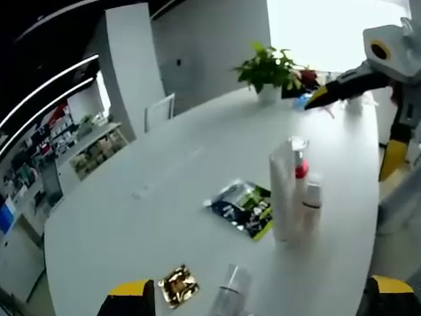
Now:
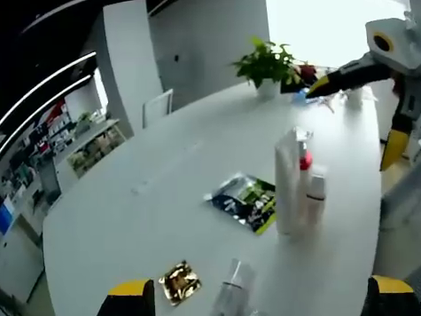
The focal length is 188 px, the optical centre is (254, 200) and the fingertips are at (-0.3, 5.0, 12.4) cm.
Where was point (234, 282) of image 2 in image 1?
[230, 287]
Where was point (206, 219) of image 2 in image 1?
[205, 225]
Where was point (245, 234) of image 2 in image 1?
[243, 240]
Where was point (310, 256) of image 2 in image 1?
[307, 262]
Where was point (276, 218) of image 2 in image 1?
[273, 225]
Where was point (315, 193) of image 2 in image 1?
[310, 202]
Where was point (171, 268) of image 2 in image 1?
[170, 272]
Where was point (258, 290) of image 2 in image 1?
[254, 295]
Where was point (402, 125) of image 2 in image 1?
[401, 135]
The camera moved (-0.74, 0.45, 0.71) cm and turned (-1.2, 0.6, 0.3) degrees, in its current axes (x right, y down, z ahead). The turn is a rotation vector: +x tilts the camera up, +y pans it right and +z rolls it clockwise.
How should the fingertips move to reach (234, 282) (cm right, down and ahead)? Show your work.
Same point in image 1: (230, 287)
Lens distortion: small
Without the rotation = (230, 287) rotated by (1.2, -0.6, -0.3) degrees = (229, 283)
Disparity in x = 229 - 234 = -5 px, too small to triangulate
Estimated depth ≈ 23.9 cm
Right of the camera ≈ -2.8 cm
Down from the camera ≈ 11.2 cm
From the fingertips = (right, down, depth) - fingertips = (-2.8, 11.2, 23.9) - (-0.3, 5.0, 12.4) = (-2.5, 6.2, 11.5) cm
Is that point where the fingertips would close? no
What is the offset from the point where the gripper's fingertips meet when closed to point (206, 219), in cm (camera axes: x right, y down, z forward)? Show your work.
Same point in image 1: (205, 225)
Lens distortion: small
Without the rotation = (205, 225) rotated by (1.2, -0.6, -0.3) degrees = (203, 221)
Disparity in x = 203 - 206 = -3 px, too small to triangulate
Estimated depth ≈ 36.2 cm
Right of the camera ≈ -9.6 cm
Down from the camera ≈ 3.7 cm
From the fingertips = (right, down, depth) - fingertips = (-9.6, 3.7, 36.2) - (-0.3, 5.0, 12.4) = (-9.3, -1.3, 23.8) cm
Is that point where the fingertips would close? no
